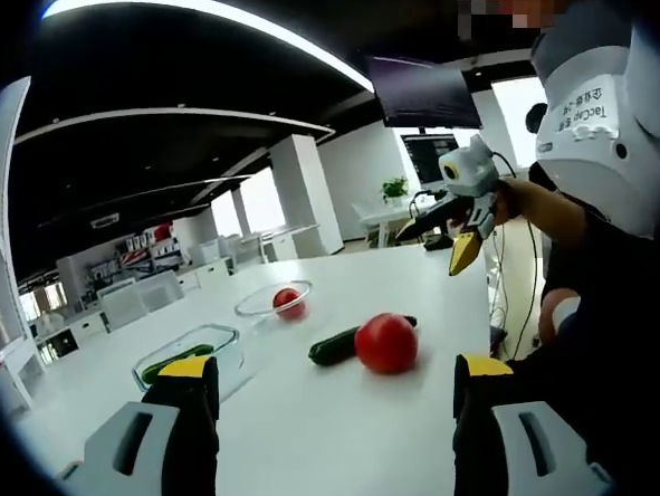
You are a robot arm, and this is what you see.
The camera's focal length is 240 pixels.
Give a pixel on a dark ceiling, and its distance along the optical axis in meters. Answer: x=171, y=84, 1.77 meters
